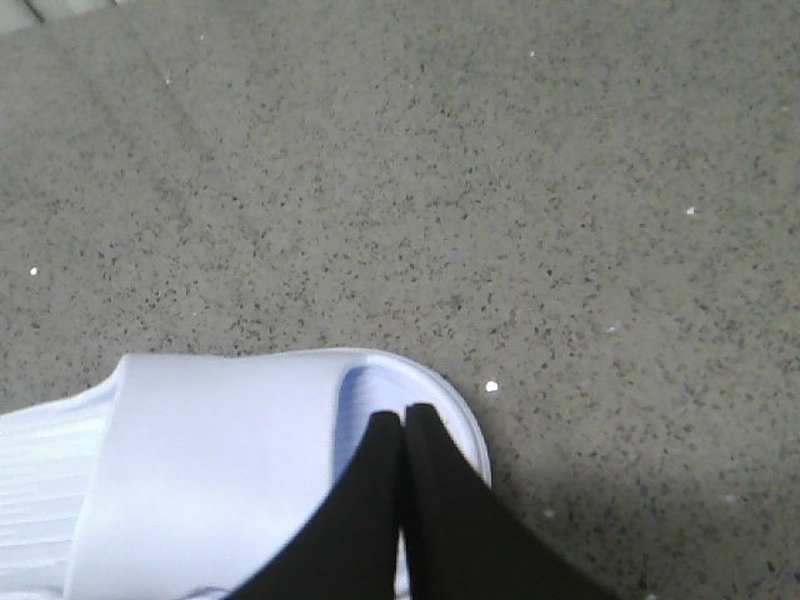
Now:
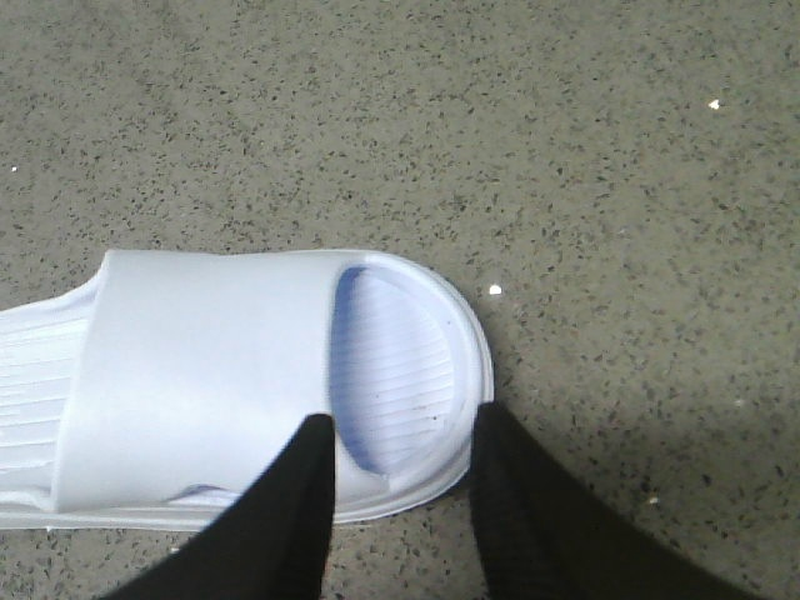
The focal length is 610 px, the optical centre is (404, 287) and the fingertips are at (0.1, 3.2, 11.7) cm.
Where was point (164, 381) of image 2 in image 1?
[175, 483]
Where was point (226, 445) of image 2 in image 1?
[233, 547]
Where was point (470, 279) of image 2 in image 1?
[468, 375]
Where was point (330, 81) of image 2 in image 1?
[335, 189]
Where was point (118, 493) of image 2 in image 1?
[127, 593]
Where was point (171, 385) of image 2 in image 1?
[182, 487]
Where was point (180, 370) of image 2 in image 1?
[190, 472]
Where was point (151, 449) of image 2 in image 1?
[161, 550]
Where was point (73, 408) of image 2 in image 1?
[89, 506]
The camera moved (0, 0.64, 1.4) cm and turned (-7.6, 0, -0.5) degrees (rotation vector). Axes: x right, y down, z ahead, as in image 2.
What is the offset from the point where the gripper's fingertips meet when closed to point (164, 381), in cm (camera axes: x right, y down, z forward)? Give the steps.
Same point in image 1: (175, 483)
Lens distortion: small
Without the rotation = (175, 483) rotated by (7.6, 0, 0.5) degrees = (181, 395)
Shift in x = 181 − 164 = 17 px
Pixels from centre = 181 − 404 = -223 px
Depth = (focal length × move right − pixels from centre × move ahead) / shift = (610 × 0 − (-223) × 1.4) / 17 = (0 − (-312.2)) / 17 = 312.2 / 17 = 18.4 cm
Right of the camera = (x − centre x) × depth / focal length = (164 − 404) × 18.4 / 610 = -7.2 cm
Down from the camera = (y − centre y) × depth / focal length = (381 − 287) × 18.4 / 610 = 2.8 cm
Offset = (right, down, depth) − fingertips = (-7.2, 2.8, 18.4) − (0.1, 3.2, 11.7) = (-7.3, -0.4, 6.7) cm
Between the fingers? no
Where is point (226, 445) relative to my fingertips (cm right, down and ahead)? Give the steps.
Same point in image 1: (233, 547)
Lens distortion: small
Without the rotation = (233, 547) rotated by (7.6, 0, 0.5) degrees = (239, 455)
Shift in x = 239 − 226 = 13 px
Pixels from centre = 239 − 404 = -165 px
Depth = (focal length × move right − pixels from centre × move ahead) / shift = (610 × 0 − (-165) × 1.4) / 13 = (0 − (-231)) / 13 = 231 / 13 = 17.8 cm
Right of the camera = (x − centre x) × depth / focal length = (226 − 404) × 17.8 / 610 = -5.2 cm
Down from the camera = (y − centre y) × depth / focal length = (445 − 287) × 17.8 / 610 = 4.6 cm
Offset = (right, down, depth) − fingertips = (-5.2, 4.6, 17.8) − (0.1, 3.2, 11.7) = (-5.3, 1.4, 6.1) cm
Between the fingers? no
